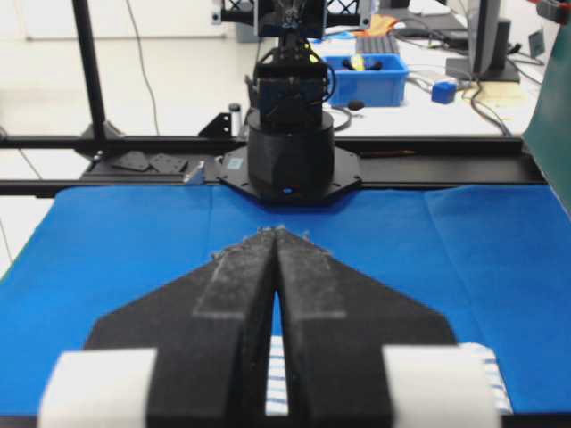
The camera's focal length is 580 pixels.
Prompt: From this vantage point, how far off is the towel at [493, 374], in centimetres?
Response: 7.7 cm

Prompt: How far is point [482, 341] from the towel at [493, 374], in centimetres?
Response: 0.5 cm

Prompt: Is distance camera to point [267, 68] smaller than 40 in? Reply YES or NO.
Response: YES

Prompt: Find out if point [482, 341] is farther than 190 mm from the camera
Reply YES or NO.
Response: NO

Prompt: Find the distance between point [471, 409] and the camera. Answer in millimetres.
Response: 79 mm

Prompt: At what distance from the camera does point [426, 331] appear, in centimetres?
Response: 8.2 cm

